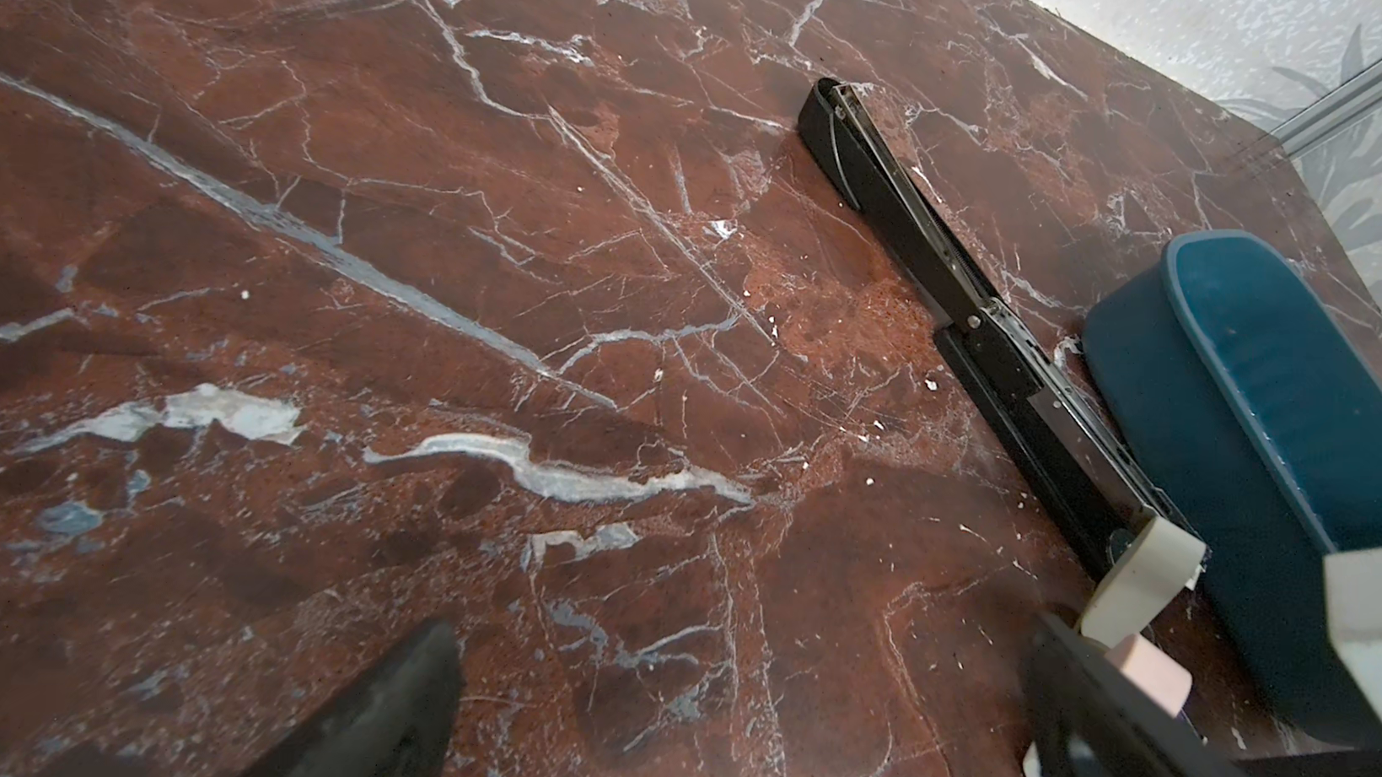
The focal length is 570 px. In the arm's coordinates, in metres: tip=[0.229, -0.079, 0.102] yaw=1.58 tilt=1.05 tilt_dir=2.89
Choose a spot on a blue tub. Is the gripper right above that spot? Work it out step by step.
Blue tub: at (1293, 392)
Where the gripper would land: (598, 666)
Error right in the picture ≈ 0.411 m
Error up in the picture ≈ 0.140 m
Picture right, in the arm's axes = (cos(yaw), sin(yaw)) = (cos(1.58), sin(1.58)) = (-0.009, 1.000)
Picture up, in the arm's axes = (-sin(yaw), cos(yaw)) = (-1.000, -0.009)
Move = error right × picture right + error up × picture up = 0.411 × (-0.009, 1.000) + 0.140 × (-1.000, -0.009) = (-0.144, 0.410) m
New position = tip + move = (0.229, -0.079) + (-0.144, 0.410) = (0.085, 0.331) m
Length of the move = √((-0.144)² + 0.410²) = 0.435 m
Lined up (within 0.02 m)? 0.435 ≥ 0.02, so no
